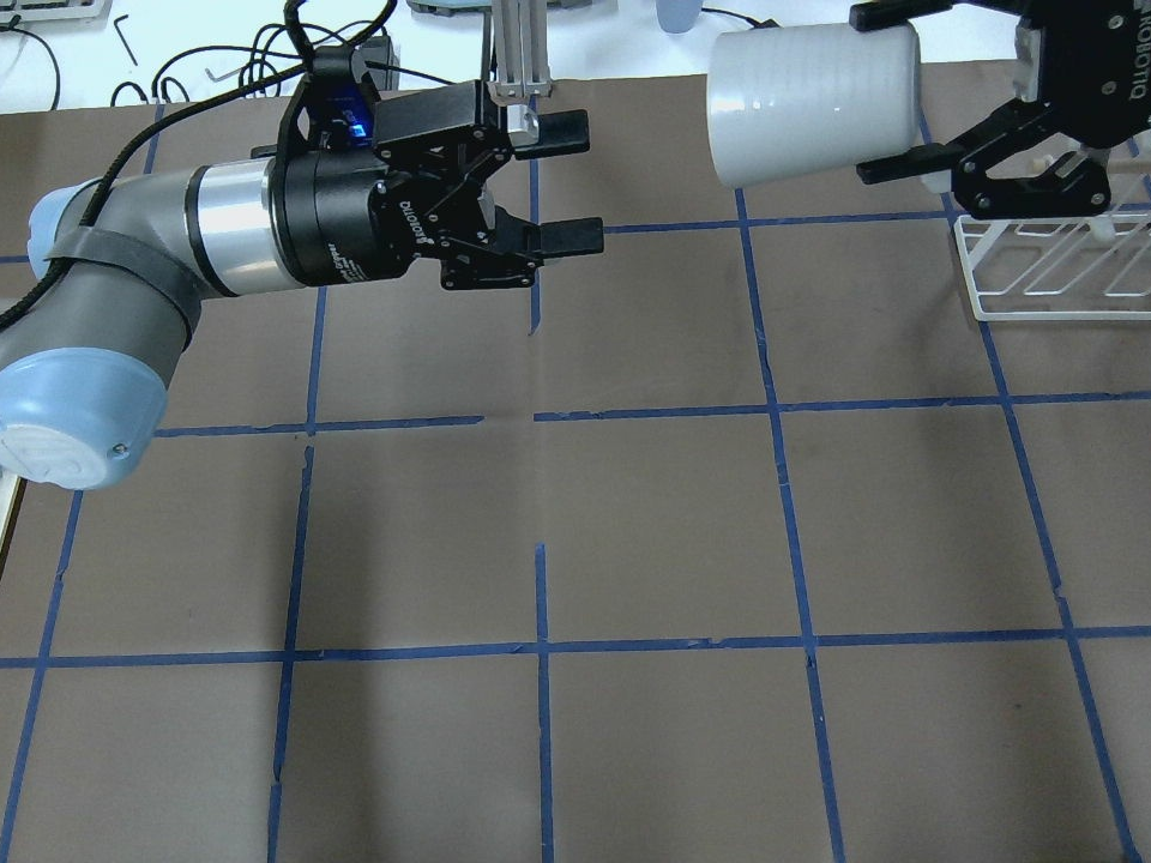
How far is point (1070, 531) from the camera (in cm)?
80.4
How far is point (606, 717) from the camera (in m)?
0.755
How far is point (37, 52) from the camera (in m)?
1.282
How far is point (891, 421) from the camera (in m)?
0.861
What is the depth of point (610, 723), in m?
0.754
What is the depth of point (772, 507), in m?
0.831
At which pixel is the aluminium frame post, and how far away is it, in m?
(522, 32), 0.978 m
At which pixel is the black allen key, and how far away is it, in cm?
(116, 23), 129.0 cm
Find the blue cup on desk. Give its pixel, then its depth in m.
(676, 17), 1.189 m
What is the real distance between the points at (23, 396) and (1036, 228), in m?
1.004
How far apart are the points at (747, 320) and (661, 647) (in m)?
0.371
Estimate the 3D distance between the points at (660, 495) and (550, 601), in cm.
15.3
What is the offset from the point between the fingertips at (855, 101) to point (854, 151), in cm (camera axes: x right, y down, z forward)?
-0.2, 2.4, -0.4
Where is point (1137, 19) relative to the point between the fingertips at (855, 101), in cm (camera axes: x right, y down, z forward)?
9.8, -1.7, -4.1
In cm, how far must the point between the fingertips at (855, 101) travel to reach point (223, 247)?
32.8
